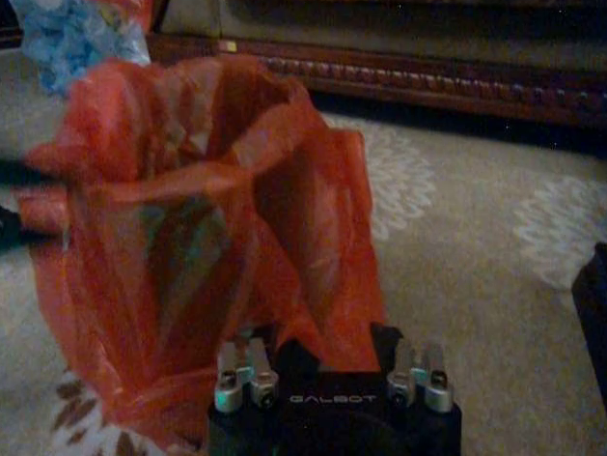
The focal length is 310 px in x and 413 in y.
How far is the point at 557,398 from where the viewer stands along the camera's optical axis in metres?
0.392

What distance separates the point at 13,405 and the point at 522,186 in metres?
0.927

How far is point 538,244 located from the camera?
1.872 feet

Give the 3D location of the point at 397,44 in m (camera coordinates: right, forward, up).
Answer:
(0.226, 0.756, 0.331)

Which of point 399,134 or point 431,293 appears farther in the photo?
point 399,134

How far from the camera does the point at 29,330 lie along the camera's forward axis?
1.495 feet

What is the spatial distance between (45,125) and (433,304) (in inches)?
44.11

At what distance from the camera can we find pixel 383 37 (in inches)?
29.89

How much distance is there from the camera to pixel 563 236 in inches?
22.97

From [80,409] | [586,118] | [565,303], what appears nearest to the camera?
[80,409]

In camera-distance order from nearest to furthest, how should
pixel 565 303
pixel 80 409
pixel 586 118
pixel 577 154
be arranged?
pixel 80 409 < pixel 565 303 < pixel 586 118 < pixel 577 154

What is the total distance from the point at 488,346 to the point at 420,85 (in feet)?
1.644

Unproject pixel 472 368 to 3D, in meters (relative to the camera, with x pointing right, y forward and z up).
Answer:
(0.231, 0.423, -0.144)

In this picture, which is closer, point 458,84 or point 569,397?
point 569,397

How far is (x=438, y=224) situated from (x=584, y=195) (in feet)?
1.118

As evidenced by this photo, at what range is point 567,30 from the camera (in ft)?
2.068

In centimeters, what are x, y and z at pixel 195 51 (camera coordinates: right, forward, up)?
(-32.3, 94.2, 39.5)

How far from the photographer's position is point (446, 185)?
2.304ft

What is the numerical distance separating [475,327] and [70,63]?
133.0 centimetres

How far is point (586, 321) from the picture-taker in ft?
1.474

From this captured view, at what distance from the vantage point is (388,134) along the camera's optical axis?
34.04 inches

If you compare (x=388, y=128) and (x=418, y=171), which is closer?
(x=418, y=171)

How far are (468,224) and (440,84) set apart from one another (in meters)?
0.282
